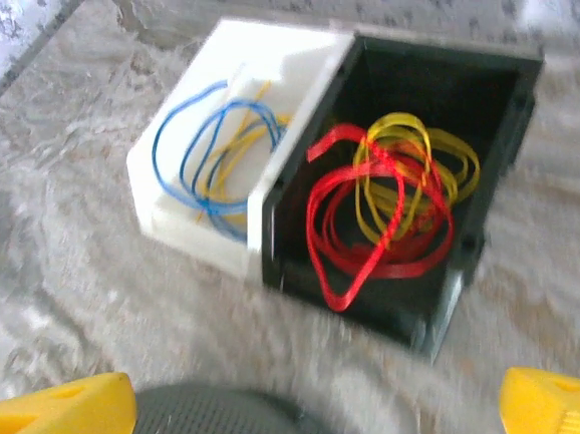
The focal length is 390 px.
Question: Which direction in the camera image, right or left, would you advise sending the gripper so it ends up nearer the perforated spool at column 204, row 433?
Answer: Left

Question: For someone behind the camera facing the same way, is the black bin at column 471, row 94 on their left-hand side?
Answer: No

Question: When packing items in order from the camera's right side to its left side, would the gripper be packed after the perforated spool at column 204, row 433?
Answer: No

